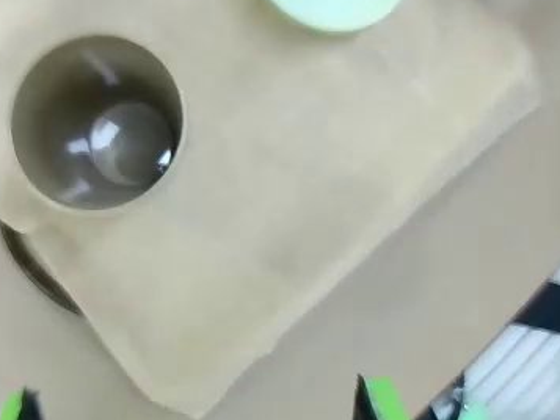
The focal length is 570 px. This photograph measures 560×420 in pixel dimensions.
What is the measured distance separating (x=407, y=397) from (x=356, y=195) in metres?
0.180

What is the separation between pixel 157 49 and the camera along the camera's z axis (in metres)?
0.407

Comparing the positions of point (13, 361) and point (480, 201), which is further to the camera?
point (480, 201)

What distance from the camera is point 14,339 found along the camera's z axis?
0.403 metres

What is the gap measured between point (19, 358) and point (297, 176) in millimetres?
260

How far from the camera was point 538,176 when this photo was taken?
0.472 metres

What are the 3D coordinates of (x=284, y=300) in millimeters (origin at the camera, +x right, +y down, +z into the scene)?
(4, 67, 418)

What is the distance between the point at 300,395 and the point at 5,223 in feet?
0.870

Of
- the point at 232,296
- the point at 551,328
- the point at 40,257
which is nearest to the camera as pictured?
the point at 40,257

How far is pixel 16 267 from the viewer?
0.402m

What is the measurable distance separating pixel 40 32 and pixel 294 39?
0.638 feet

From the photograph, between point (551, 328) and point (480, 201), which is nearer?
point (480, 201)

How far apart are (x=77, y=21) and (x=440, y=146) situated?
0.294m

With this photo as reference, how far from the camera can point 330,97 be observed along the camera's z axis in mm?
430

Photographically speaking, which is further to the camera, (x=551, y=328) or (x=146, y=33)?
(x=551, y=328)

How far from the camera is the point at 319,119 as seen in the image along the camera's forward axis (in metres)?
0.429

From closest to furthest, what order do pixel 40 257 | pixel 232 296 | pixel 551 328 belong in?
1. pixel 40 257
2. pixel 232 296
3. pixel 551 328

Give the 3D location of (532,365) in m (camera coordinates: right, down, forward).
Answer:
(0.314, 0.188, 0.638)

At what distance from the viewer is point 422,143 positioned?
1.423ft

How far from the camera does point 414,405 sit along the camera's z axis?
46.2cm

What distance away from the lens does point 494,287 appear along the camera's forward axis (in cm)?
46.9

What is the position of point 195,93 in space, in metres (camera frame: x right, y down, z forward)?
(-0.062, -0.087, 0.413)

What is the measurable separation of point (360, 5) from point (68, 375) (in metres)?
0.353
